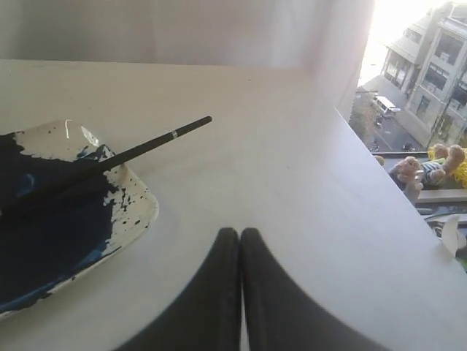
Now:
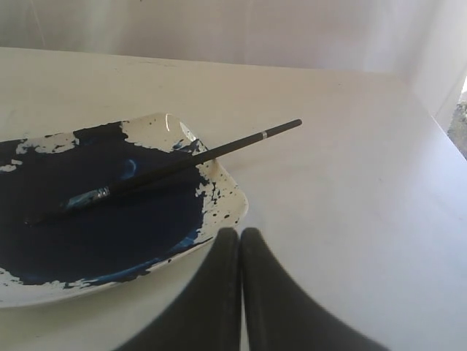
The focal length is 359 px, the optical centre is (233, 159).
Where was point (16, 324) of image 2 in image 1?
out of view
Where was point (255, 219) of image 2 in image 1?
[167, 221]
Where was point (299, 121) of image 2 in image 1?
[209, 118]
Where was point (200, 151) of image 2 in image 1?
[107, 156]
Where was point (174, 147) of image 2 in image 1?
[79, 155]
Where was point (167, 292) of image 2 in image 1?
[74, 312]
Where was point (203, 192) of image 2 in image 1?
[112, 200]
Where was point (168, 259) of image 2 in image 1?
[72, 277]
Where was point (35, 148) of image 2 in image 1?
out of view
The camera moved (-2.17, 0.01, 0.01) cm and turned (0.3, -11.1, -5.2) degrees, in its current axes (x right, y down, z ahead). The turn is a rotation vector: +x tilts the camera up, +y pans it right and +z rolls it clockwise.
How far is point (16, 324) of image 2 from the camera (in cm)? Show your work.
Same point in image 1: out of view, so can't triangulate
Depth ≈ 26.4 cm
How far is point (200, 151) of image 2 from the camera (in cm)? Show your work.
Same point in image 1: (107, 156)
Lens distortion: small
Without the rotation = (107, 156) rotated by (-0.3, 11.1, 5.2) degrees = (182, 150)
Shift in x = 182 − 200 = -18 px
Pixels from centre = 182 − 233 = -51 px
Depth = (focal length × move right − pixels from centre × move ahead) / shift = (359 × (-2.17) − (-51) × 0.01) / (-18) = (-779.03 − (-0.51)) / (-18) = -778.52 / (-18) = 43.3 cm
